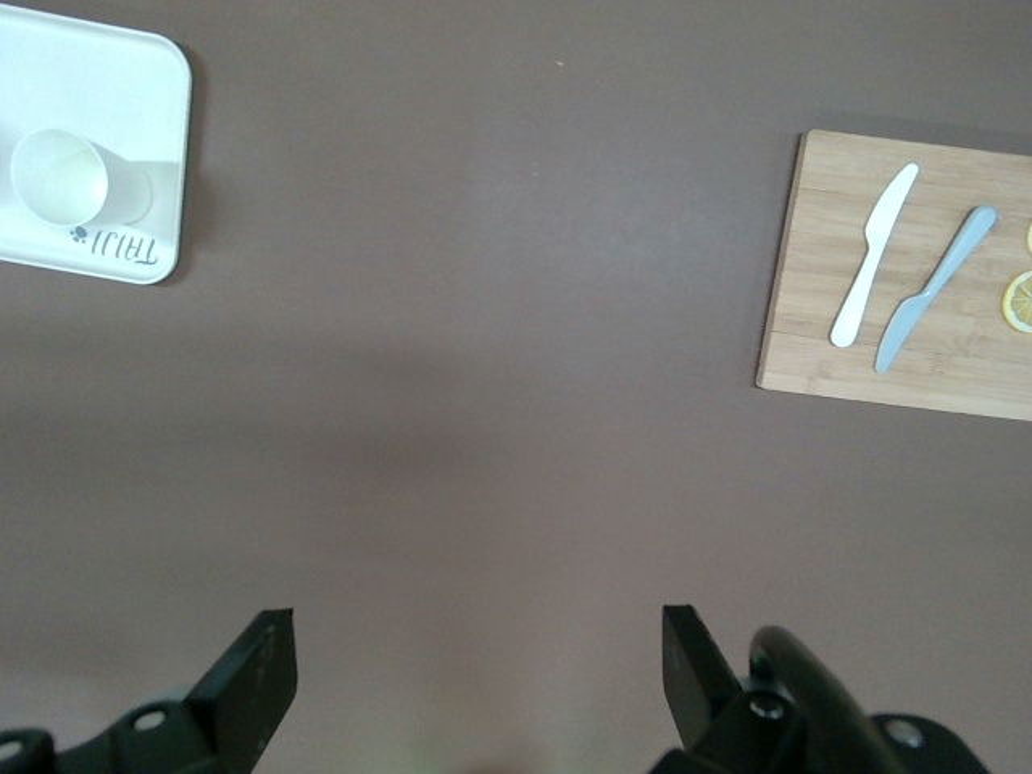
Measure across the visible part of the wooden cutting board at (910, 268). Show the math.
True span ≈ 24.0 cm
Opposite edges: (893, 404), (926, 143)
Span in the image = sqrt((926 - 893)^2 + (404 - 143)^2) = 263 px
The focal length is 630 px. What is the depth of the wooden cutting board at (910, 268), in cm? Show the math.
Distance = focal length * true span / span in the image = 630 * 24.0 / 263 = 57.5 cm
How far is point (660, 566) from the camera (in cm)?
64.3
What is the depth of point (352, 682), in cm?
66.7
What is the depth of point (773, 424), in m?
0.62
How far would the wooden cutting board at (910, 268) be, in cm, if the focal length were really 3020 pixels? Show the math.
Distance = focal length * true span / span in the image = 3020 * 24.0 / 263 = 275.6 cm
